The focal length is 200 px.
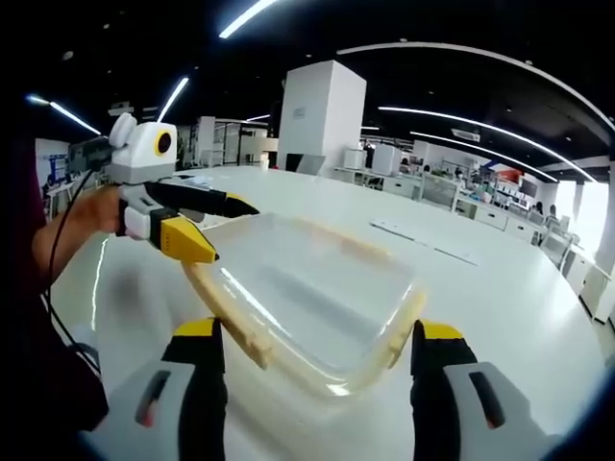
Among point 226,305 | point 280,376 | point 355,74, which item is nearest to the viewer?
point 226,305

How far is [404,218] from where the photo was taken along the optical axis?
617mm

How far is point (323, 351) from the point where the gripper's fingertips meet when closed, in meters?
0.067

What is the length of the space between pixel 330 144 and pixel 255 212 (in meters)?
3.090

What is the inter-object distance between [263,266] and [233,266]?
0.046m

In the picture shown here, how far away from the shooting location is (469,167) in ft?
16.256

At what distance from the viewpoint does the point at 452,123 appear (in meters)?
4.398

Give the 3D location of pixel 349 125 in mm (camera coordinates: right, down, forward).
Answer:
(507, -1919, 3180)

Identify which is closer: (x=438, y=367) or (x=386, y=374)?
(x=438, y=367)

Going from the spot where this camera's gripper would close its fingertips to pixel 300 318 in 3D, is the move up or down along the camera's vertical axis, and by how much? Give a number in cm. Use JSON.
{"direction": "down", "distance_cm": 3.5}

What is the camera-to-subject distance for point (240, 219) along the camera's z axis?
0.238 m

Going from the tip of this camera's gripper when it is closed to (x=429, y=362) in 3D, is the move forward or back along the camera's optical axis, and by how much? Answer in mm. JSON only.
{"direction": "back", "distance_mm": 62}

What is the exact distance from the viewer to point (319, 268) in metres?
0.304

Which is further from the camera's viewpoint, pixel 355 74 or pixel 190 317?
pixel 355 74

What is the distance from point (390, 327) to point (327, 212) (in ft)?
1.594

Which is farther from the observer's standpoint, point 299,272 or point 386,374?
point 299,272

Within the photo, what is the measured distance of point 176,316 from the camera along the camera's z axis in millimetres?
168

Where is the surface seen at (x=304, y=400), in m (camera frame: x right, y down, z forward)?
(-0.013, 0.128, 0.117)

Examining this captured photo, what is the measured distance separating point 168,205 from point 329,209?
0.465 meters

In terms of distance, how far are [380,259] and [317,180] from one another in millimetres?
1081

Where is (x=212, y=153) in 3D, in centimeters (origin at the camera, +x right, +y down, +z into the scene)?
(-325.8, -247.1, 519.2)

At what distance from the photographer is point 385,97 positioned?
12.947ft

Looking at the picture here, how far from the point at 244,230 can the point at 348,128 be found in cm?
351.7

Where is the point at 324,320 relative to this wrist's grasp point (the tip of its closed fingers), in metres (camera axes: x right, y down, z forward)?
(-0.007, 0.037, 0.079)

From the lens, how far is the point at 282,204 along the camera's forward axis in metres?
0.609

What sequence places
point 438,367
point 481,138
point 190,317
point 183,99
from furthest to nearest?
point 481,138 → point 183,99 → point 190,317 → point 438,367

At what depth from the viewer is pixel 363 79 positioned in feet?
10.111
